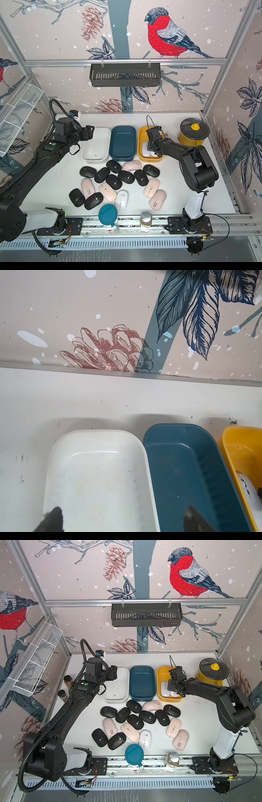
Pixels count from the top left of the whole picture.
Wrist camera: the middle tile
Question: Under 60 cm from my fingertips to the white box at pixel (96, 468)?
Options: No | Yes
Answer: Yes

